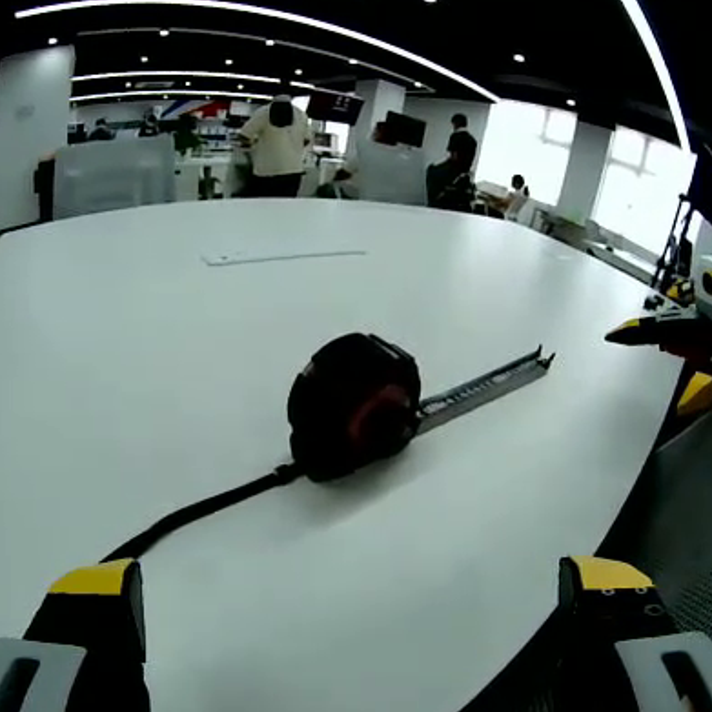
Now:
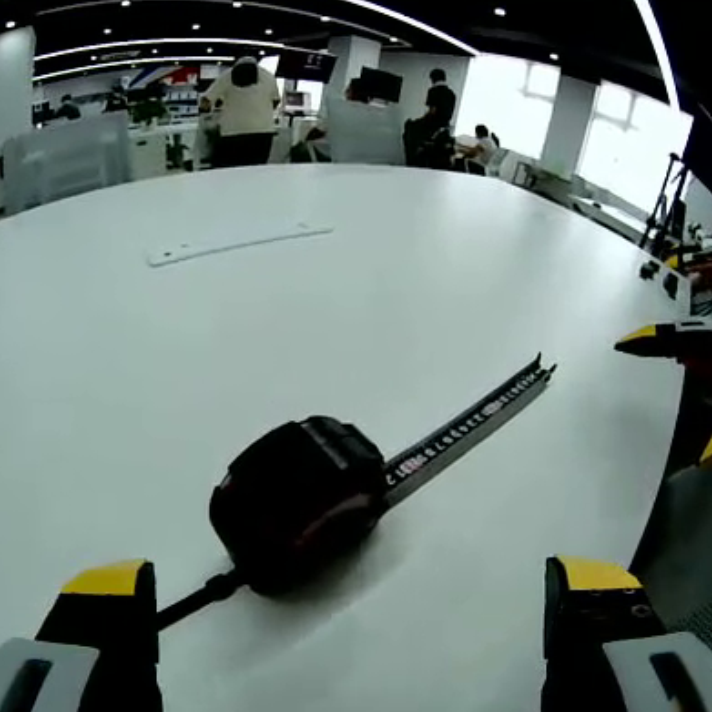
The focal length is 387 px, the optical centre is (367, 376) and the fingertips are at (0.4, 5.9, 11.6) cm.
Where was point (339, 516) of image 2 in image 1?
[387, 402]
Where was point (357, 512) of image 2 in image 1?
[399, 411]
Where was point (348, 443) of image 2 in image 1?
[396, 348]
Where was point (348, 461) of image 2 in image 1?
[399, 355]
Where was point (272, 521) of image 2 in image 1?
[332, 405]
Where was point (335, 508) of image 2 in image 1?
[386, 390]
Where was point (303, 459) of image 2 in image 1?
[361, 356]
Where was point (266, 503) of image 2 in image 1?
[329, 391]
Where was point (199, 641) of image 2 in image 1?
[256, 519]
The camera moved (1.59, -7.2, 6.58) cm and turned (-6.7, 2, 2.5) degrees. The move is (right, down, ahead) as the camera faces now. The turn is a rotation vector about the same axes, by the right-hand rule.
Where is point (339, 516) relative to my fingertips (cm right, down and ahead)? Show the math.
In image 1: (387, 402)
Lens distortion: small
Without the rotation = (387, 402) rotated by (6.7, -2, -2.5) degrees = (374, 356)
Disparity in y = 356 - 516 = -160 px
Pixels from centre = 356 - 376 = -20 px
Depth = (focal length × move down - pixels from centre × move ahead) / disparity = (387 × (-7.2) - (-20) × 6.58) / (-160) = (-2786.4 - (-131.6)) / (-160) = -2654.8 / (-160) = 16.6 cm
Right of the camera ≈ -1.3 cm
Down from the camera ≈ 6.3 cm
Offset = (right, down, depth) - fingertips = (-1.3, 6.3, 16.6) - (0.4, 5.9, 11.6) = (-1.7, 0.4, 5.0) cm
Would closing now pinch that exact spot? no
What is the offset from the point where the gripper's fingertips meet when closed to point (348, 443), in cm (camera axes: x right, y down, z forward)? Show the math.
In image 1: (396, 348)
Lens distortion: small
Without the rotation = (396, 348) rotated by (6.7, -2, -2.5) degrees = (381, 301)
Disparity in y = 301 - 443 = -142 px
Pixels from centre = 301 - 376 = -75 px
Depth = (focal length × move down - pixels from centre × move ahead) / disparity = (387 × (-7.2) - (-75) × 6.58) / (-142) = (-2786.4 - (-493.5)) / (-142) = -2292.9 / (-142) = 16.1 cm
Right of the camera = (x - centre x) × depth / focal length = (348 - 367) × 16.1 / 387 = -0.8 cm
Down from the camera = (y - centre y) × depth / focal length = (443 - 376) × 16.1 / 387 = 2.8 cm
Offset = (right, down, depth) - fingertips = (-0.8, 2.8, 16.1) - (0.4, 5.9, 11.6) = (-1.2, -3.1, 4.5) cm
Would closing now pinch that exact spot? no
